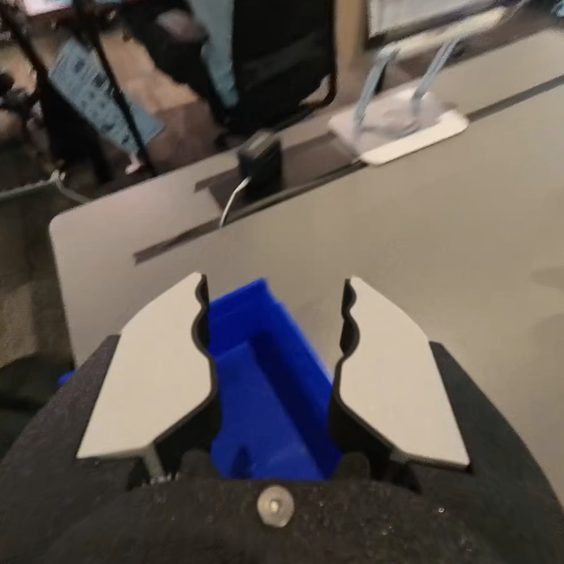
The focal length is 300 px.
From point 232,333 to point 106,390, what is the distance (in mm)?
283

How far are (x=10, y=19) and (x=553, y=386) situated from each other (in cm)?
210.0

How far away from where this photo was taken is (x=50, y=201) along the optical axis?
1.682m

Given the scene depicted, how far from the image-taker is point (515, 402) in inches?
12.93

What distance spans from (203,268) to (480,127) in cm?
58.4

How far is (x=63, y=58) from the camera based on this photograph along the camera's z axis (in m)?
1.271

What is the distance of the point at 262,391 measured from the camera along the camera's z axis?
1.133 ft

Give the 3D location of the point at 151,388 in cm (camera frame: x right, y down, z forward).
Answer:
(-3.2, 2.6, 7.2)

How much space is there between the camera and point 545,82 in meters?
0.664

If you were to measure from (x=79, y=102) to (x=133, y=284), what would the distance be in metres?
1.453

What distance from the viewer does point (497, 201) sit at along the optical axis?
49.2 cm

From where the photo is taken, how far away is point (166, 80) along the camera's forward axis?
2.364 m

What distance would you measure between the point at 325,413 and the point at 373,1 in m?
0.498

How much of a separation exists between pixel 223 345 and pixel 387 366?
30.2cm

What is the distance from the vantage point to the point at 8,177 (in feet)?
5.946

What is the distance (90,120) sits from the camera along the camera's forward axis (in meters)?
1.477

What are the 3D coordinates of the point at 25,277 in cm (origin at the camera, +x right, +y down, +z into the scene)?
(-121.6, -1.5, 140.6)

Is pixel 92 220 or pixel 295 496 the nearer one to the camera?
pixel 295 496

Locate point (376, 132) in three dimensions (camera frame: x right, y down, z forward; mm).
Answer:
(180, -282, 597)

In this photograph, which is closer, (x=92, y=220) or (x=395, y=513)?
(x=395, y=513)
